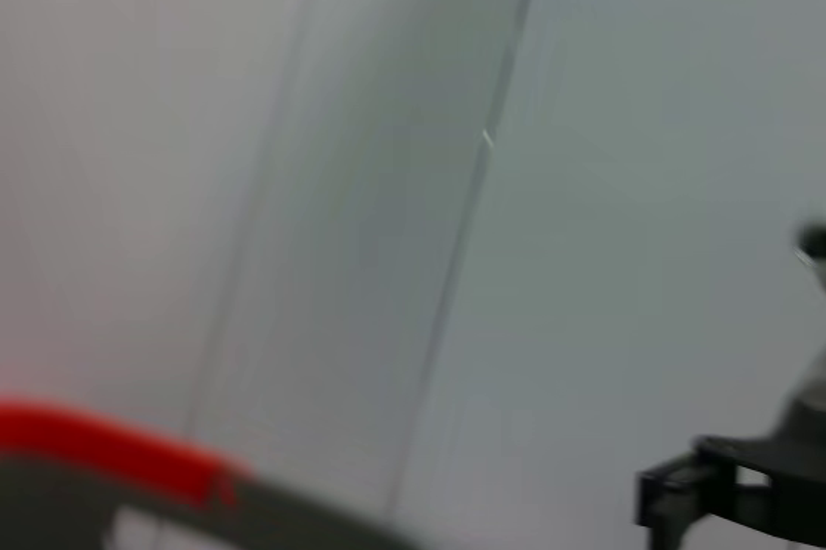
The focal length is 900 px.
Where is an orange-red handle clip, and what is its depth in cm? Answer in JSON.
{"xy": [104, 448], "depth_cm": 44.1}
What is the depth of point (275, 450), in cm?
73.6
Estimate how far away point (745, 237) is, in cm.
86.9
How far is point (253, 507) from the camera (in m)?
0.42
